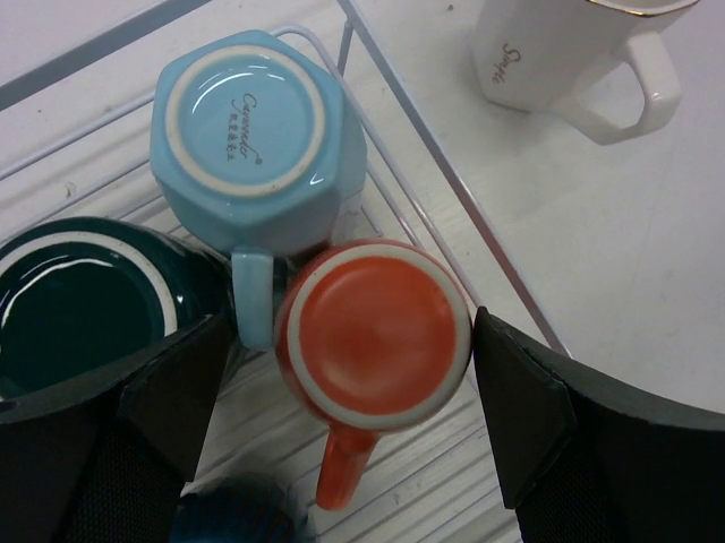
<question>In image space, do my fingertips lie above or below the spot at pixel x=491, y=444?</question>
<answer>Above.</answer>
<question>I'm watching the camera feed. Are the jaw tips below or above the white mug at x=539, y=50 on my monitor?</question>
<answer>Below.</answer>
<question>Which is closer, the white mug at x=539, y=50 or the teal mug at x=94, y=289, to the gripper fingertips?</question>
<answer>The teal mug.</answer>
